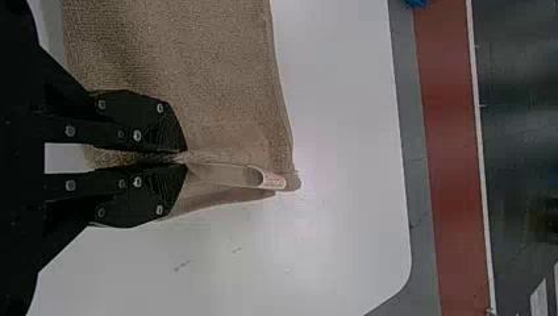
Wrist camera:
Which of the two, pixel <465, 153> or pixel <419, 233>, is further from the camera? -> pixel <465, 153>
Based on this photo, what's the distance between pixel <419, 233> and pixel <387, 177>? -> 6 ft
What is the depth value of pixel <453, 38>? -> 7 ft
What's the camera depth reading for pixel <321, 196>? -> 1 ft
What depth would a depth sensor at the camera report for pixel <362, 269>? -> 1 ft
Compare pixel <387, 177> with pixel <540, 127>: which one is closer to the camera? -> pixel <387, 177>
